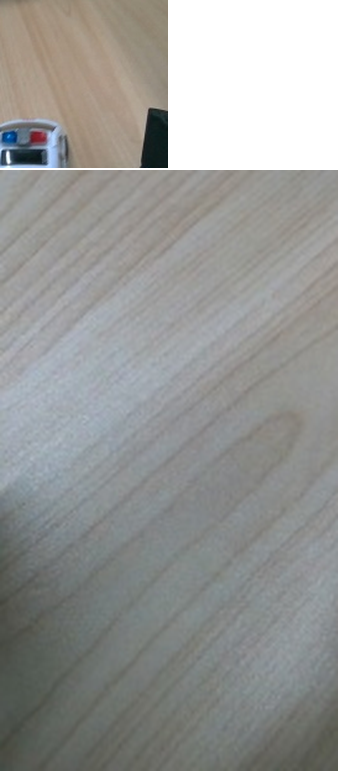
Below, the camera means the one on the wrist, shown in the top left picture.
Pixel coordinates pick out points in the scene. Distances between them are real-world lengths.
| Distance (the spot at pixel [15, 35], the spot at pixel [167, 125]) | 0.175m. |
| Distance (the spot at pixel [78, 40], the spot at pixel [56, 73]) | 0.044m. |
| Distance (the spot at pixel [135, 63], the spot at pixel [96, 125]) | 0.066m. |
